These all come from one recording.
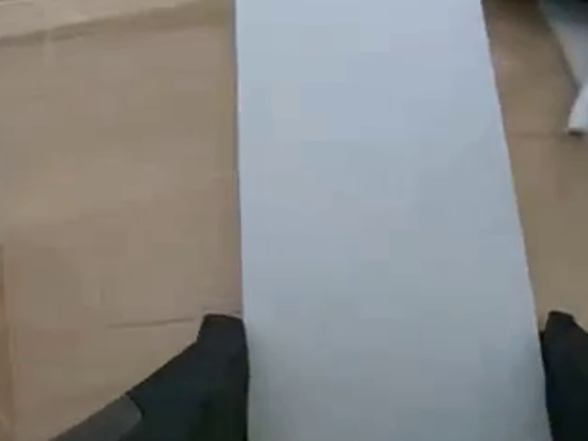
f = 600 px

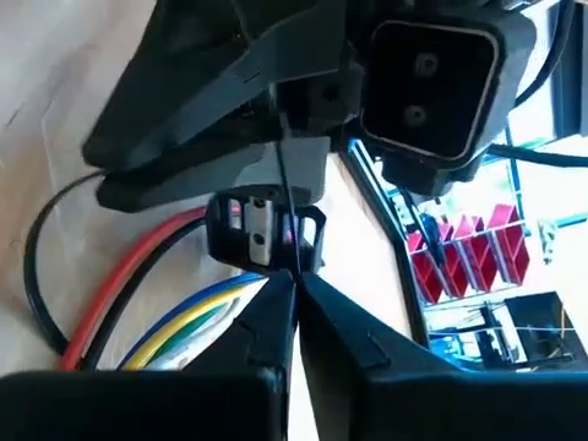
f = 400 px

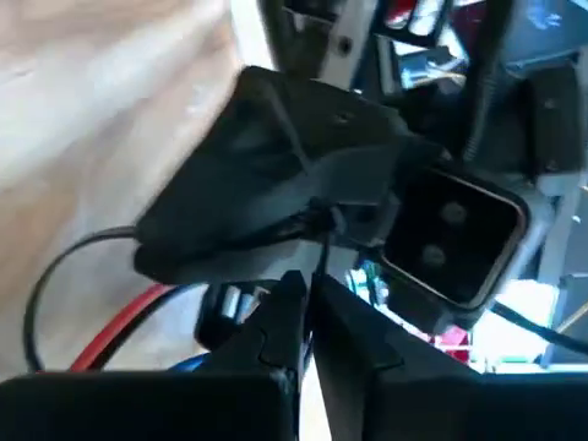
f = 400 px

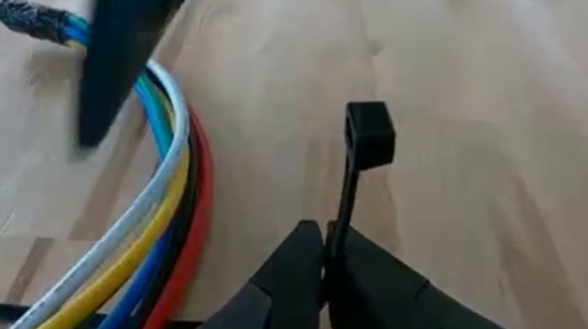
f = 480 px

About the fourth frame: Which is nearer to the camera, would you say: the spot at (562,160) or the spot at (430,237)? the spot at (430,237)
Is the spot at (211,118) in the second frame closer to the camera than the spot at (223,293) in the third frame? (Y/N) Y
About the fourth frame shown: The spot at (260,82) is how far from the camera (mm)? 210 mm
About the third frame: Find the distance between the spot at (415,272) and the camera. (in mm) 161 mm
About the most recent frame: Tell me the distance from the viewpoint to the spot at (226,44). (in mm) 234 mm
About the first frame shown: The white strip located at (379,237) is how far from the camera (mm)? 100 mm
